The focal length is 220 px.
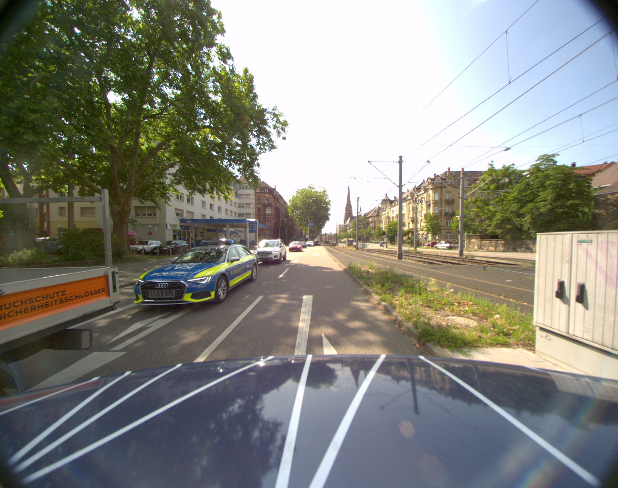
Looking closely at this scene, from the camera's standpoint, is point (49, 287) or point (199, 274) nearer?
point (49, 287)

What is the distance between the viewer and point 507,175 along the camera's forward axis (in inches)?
1222

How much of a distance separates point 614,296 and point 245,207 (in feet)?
219

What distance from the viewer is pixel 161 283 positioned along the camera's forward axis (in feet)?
15.5

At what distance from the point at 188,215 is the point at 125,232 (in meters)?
23.9

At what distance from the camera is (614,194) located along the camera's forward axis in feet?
79.7

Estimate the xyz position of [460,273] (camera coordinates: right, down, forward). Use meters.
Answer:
(6.73, 1.21, 9.73)

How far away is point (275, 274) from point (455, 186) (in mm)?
65282

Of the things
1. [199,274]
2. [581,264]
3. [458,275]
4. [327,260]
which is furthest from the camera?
[327,260]

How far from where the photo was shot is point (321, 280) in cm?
870

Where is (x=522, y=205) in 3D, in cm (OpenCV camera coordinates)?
(2726, -522, 2794)

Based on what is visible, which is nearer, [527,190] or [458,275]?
[458,275]

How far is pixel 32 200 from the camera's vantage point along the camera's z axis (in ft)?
57.9

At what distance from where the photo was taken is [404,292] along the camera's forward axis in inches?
249

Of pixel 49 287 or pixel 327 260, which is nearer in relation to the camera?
pixel 49 287

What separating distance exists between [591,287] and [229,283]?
6.27 metres

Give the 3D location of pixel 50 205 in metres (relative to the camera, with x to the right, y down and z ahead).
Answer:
(-40.79, -6.50, 34.10)

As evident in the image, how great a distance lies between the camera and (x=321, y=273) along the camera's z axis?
1043 cm

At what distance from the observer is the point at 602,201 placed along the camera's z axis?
82.9 ft

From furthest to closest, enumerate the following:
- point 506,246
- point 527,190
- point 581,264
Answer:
point 506,246 → point 527,190 → point 581,264

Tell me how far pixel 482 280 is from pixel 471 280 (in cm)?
34

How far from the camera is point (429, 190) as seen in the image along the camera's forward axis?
6286cm

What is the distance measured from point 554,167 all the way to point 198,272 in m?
40.5
